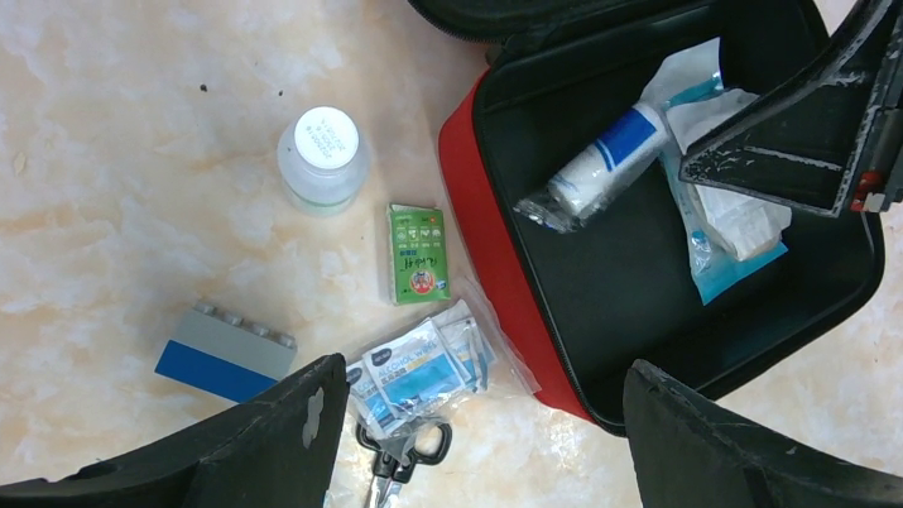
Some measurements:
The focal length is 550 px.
Q1. Can the hand, opened 1 cm, get around the small green box at (417,224)? Reply YES or NO.
A1. NO

Q2. How long is the small green box at (417,224) at its longest point? Use centimetres. Answer in a sentence.
A2. I'd put the small green box at (417,224) at 5.8 cm.

Q3. So how far away from us is the white bottle at (323,164) in this picture? Use centimetres. Answer in a sentence.
A3. It's 24.8 cm away.

Q4. Roughly how far is the white bottle at (323,164) from the small green box at (417,224) in the actual scene? Use centimetres. Tell me briefly.
A4. Straight line: 10.0 cm.

